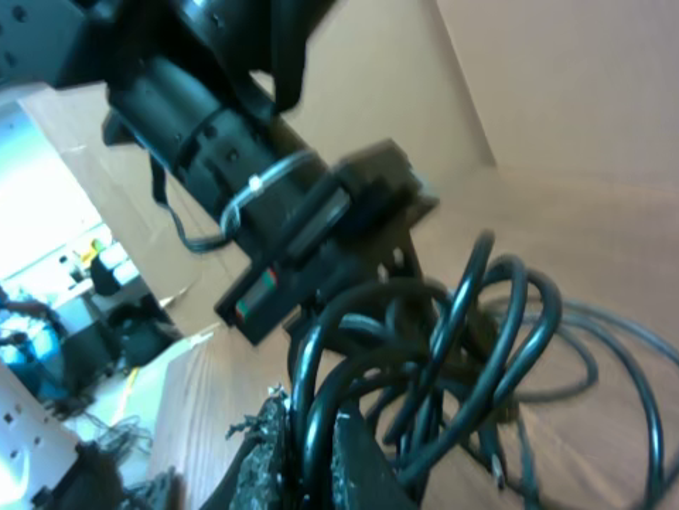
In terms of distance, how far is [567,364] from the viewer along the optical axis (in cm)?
43.5

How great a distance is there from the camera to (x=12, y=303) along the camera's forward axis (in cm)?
323.8

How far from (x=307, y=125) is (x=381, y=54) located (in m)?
0.21

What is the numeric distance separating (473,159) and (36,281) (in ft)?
12.14

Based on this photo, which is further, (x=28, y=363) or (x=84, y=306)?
(x=84, y=306)

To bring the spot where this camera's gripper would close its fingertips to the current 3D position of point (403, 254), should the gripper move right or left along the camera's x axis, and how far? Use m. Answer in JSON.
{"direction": "right", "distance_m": 0.034}

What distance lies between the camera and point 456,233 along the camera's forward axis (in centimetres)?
80.0

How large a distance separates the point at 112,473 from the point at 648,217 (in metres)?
0.65

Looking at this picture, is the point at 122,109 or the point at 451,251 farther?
the point at 451,251

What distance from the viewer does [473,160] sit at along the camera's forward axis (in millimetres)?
1051

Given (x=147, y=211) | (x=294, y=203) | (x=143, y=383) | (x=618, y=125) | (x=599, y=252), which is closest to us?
(x=294, y=203)

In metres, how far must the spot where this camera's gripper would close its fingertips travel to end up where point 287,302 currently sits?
0.10

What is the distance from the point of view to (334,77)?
0.92 metres

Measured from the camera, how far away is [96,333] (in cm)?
345.9

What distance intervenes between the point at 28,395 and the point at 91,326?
3519 millimetres

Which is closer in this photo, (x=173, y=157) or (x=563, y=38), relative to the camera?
(x=173, y=157)

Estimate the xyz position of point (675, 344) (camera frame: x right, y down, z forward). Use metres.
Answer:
(0.285, 0.076, 0.398)

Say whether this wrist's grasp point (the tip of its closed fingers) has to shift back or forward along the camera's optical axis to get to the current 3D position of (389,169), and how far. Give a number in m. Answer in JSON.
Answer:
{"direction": "forward", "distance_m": 0.097}

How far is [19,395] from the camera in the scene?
35.4cm

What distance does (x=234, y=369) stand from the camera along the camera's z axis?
0.77m

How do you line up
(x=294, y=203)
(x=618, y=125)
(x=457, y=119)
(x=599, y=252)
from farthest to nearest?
(x=457, y=119) → (x=618, y=125) → (x=599, y=252) → (x=294, y=203)

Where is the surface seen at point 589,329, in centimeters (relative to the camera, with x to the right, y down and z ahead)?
(24.6, 7.3, 46.1)

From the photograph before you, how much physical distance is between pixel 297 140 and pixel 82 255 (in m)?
3.94

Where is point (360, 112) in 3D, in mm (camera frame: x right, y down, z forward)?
(42, -295, 954)

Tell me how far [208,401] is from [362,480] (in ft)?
2.33

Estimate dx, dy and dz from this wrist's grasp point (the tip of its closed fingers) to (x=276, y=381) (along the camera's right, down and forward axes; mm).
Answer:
(-87, 148, 565)

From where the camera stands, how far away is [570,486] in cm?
33.7
